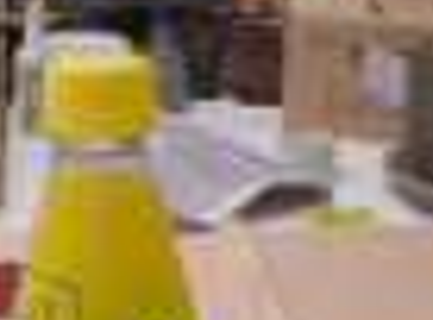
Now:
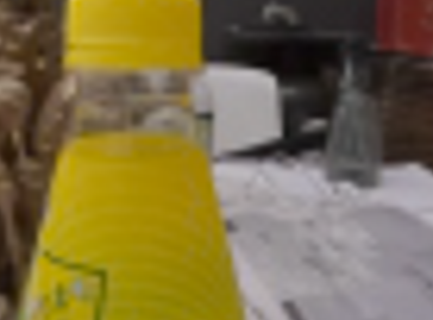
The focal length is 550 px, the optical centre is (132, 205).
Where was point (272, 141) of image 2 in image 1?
hidden
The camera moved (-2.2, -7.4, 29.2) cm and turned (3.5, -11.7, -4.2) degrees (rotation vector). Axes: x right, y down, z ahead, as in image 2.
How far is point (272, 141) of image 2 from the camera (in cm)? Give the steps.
In image 1: hidden, so can't triangulate
Depth by eye ≈ 155.7 cm
